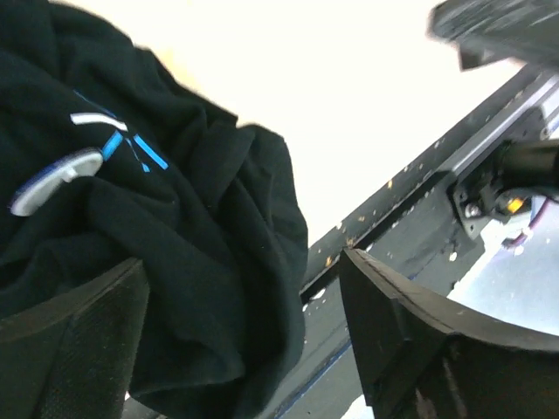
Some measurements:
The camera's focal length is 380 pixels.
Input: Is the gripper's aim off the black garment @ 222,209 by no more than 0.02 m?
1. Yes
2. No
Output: 2
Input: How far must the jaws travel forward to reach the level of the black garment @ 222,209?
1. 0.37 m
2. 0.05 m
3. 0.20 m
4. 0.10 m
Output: 2
